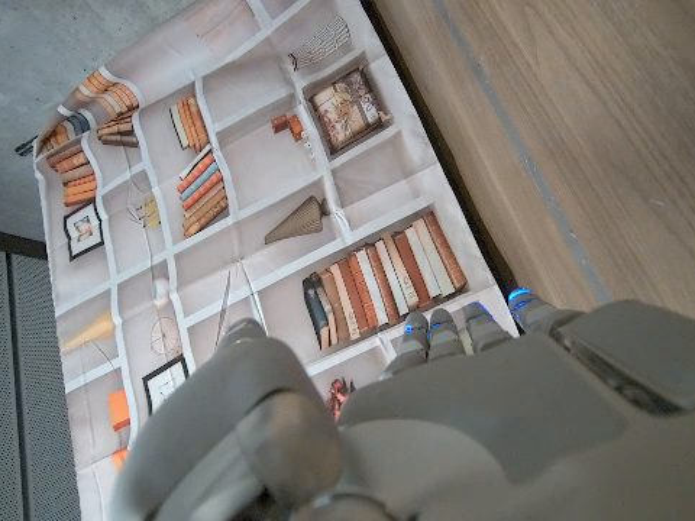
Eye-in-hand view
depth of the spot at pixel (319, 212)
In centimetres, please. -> The camera is 59.4 cm from the spot at pixel (319, 212).
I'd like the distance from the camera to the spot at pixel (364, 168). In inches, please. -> 23.3 in.
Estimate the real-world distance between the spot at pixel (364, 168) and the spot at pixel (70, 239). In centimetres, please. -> Somewhere around 68.2 cm.
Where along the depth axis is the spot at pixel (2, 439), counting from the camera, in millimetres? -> I'd estimate 1082 mm.
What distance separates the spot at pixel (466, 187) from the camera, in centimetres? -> Close to 52.9 cm.
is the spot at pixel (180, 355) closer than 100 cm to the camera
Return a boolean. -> true
